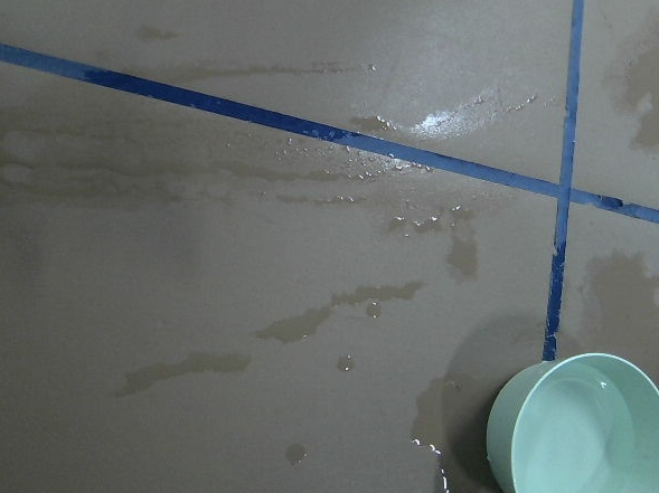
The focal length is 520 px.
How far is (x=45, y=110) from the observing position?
287 mm

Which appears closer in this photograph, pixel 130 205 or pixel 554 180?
pixel 130 205

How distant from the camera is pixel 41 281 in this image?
0.278 metres

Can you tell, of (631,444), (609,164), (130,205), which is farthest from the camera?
(609,164)

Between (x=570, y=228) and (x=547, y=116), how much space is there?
8.3 centimetres

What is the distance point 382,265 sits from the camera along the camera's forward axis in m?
0.334

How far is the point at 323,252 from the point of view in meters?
0.324

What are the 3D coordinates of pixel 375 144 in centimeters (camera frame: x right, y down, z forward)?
(3.0, -6.7, 34.1)

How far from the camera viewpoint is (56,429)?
0.273 meters

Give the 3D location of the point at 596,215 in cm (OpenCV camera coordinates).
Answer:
(19.6, -2.3, 38.5)

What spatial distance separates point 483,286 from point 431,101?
0.131 metres

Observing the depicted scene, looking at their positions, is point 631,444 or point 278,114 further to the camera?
point 631,444

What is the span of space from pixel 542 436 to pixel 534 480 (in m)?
0.028

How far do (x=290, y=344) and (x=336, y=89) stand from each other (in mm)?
165

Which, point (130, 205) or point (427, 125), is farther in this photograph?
point (427, 125)

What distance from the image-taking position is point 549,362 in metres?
0.332

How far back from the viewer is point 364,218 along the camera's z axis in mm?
334

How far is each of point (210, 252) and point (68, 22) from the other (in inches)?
6.07

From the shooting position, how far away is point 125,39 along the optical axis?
11.94 inches

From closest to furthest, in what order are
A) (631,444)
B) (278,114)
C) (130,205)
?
(130,205)
(278,114)
(631,444)

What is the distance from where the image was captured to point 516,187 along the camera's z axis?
1.208ft

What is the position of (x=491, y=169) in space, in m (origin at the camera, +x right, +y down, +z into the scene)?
(0.113, -0.054, 0.364)

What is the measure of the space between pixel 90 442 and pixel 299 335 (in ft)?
0.419
